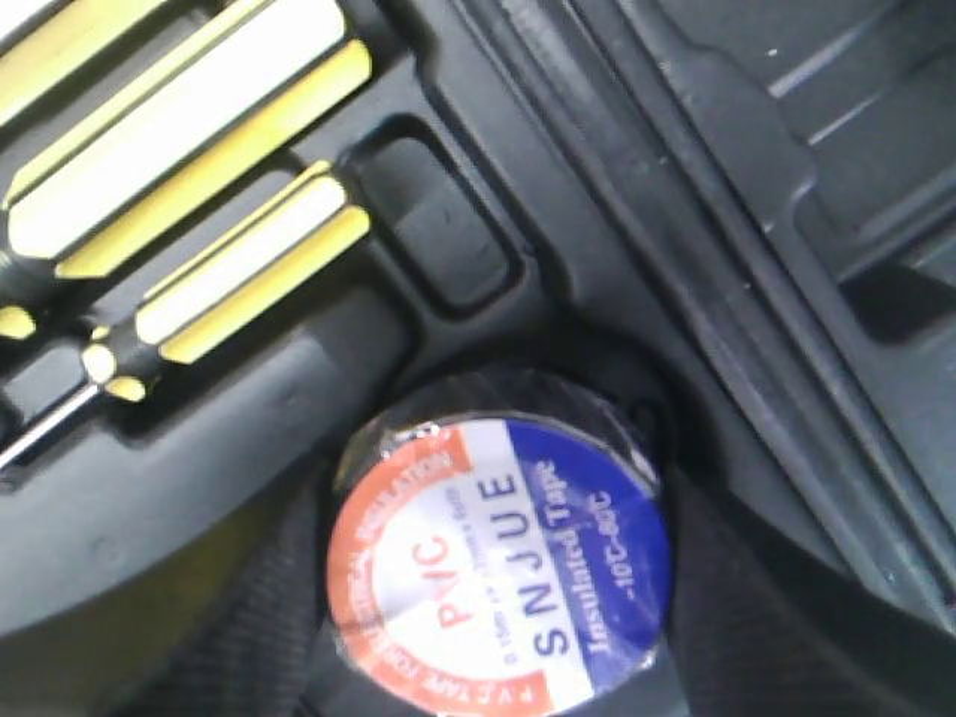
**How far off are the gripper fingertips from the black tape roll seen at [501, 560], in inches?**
0.6 inches in a straight line.

